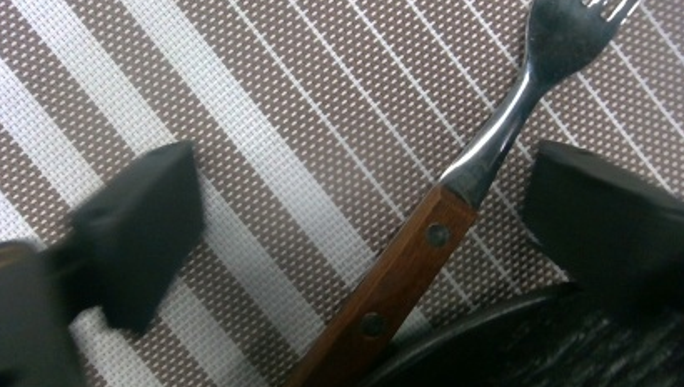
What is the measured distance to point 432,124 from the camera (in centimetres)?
9.9

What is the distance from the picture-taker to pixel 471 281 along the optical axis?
10.0cm

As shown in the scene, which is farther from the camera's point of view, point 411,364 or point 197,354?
point 197,354

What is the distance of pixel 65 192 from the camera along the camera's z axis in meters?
0.097

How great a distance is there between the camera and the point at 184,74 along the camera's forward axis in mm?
97

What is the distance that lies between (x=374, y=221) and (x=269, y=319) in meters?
0.039

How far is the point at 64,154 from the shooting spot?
9.6cm

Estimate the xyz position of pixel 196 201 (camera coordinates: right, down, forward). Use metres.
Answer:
(-0.034, 0.002, 0.084)

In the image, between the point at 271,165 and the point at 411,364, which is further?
the point at 271,165

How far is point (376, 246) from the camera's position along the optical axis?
0.099 m

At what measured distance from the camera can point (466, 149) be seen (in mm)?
98

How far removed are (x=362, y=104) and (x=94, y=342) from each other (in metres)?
0.097

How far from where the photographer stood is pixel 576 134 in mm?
100

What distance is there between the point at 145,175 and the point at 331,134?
0.047 meters

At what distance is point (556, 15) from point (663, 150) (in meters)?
0.049

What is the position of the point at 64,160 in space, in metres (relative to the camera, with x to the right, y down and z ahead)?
(-0.075, -0.009, 0.097)

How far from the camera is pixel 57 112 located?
96mm

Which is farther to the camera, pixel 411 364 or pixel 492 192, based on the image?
pixel 492 192

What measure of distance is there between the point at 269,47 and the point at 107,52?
0.044m

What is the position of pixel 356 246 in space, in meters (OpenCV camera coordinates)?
(0.004, 0.014, 0.099)

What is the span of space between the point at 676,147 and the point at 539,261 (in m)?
0.050
